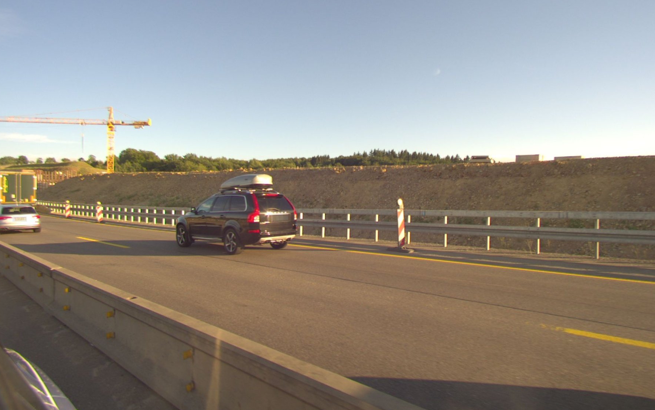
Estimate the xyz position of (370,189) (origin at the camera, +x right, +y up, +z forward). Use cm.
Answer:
(278, 99, 2358)

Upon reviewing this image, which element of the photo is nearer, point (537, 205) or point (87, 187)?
point (537, 205)

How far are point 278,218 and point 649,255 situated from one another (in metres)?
11.9

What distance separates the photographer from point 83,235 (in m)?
18.6

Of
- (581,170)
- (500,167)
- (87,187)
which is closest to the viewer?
(581,170)

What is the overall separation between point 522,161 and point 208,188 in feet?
92.4

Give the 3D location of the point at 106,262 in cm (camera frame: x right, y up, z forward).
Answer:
(-576, -146, 971)

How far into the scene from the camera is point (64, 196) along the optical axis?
60.4m

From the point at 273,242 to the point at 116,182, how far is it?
56007mm

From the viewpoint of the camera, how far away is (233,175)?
37535 mm

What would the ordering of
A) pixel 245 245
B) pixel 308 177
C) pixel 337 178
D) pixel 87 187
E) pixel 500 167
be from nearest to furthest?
pixel 245 245
pixel 500 167
pixel 337 178
pixel 308 177
pixel 87 187

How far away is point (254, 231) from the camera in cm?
947

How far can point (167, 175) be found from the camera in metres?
48.3

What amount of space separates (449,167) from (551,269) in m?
14.8

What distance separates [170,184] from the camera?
43.3m

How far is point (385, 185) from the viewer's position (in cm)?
2313

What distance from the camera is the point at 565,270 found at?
7.70 meters

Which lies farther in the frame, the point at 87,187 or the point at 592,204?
the point at 87,187

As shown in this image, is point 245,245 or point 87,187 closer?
point 245,245

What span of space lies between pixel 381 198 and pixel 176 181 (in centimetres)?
3043

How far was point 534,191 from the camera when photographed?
54.9 ft

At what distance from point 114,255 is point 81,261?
42.8 inches

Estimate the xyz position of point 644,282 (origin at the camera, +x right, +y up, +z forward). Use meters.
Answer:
(5.49, -1.31, 6.33)
